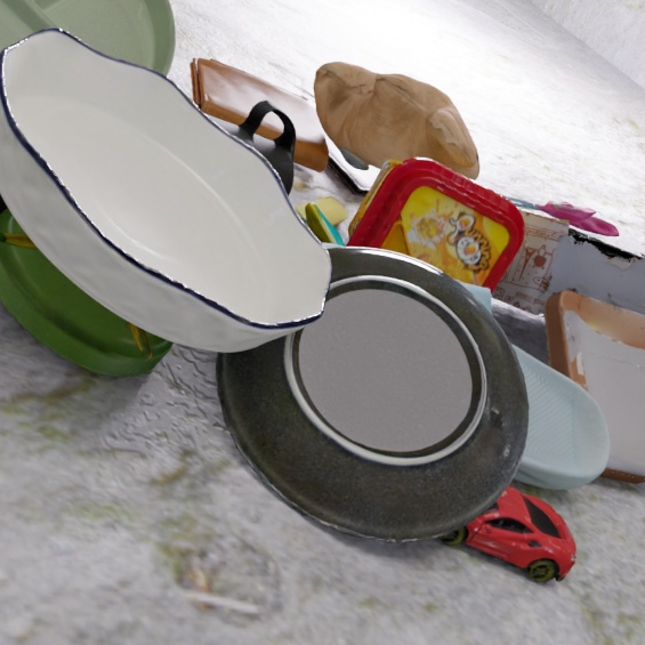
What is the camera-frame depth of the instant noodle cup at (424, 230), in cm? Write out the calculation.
Opposite edges: (365, 196), (521, 245)
Real size across the view: about 12.6 cm
Apparent size = sqrt((521 - 365)^2 + (245 - 196)^2) = 164 px
Focal length: about 1050 px
Distance from the camera = focal length * real size / apparent size = 1050 * 12.6 / 164 = 80.7 cm
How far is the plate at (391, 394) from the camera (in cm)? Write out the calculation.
Opposite edges: (326, 250), (523, 451)
Real size across the view: about 15.4 cm
Apparent size = sqrt((523 - 326)^2 + (451 - 250)^2) = 281 px
Distance from the camera = focal length * real size / apparent size = 1050 * 15.4 / 281 = 57.5 cm
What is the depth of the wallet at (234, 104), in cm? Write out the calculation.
Opposite edges: (190, 70), (327, 147)
Real size across the view: about 14.5 cm
Apparent size = sqrt((327 - 190)^2 + (147 - 70)^2) = 157 px
Distance from the camera = focal length * real size / apparent size = 1050 * 14.5 / 157 = 97.0 cm
